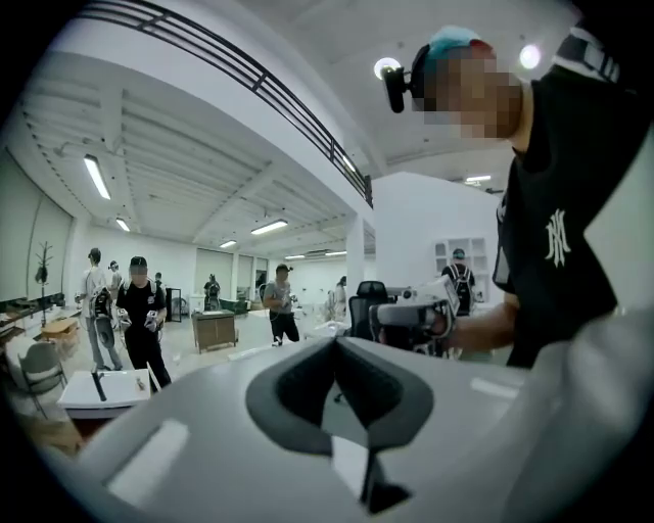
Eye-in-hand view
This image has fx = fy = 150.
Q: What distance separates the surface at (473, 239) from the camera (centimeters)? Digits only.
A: 212.1
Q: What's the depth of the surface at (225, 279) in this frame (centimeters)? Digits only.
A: 520.4
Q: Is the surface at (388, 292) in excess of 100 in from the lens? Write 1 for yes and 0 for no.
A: 0
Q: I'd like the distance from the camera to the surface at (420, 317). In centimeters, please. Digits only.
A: 19.0
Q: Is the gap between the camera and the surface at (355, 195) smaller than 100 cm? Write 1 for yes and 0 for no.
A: 0
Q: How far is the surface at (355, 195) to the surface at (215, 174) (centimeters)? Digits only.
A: 221.9
